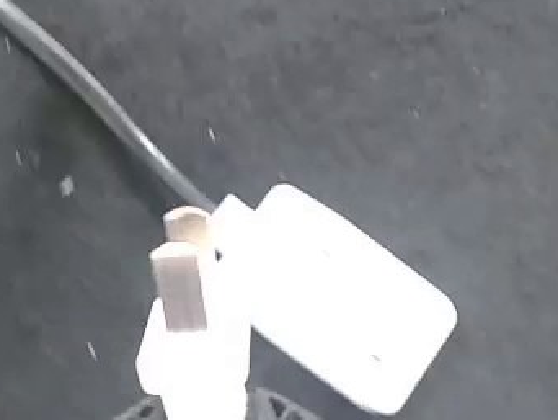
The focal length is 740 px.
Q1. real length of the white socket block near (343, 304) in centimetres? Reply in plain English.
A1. The true length of the white socket block near (343, 304), not its pixel size, is 5.0 centimetres.

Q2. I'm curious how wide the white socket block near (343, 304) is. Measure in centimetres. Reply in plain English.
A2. The real-world width of the white socket block near (343, 304) is close to 3.2 centimetres.

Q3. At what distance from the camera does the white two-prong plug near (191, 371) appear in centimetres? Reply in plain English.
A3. The depth at the white two-prong plug near (191, 371) is 11.3 centimetres.

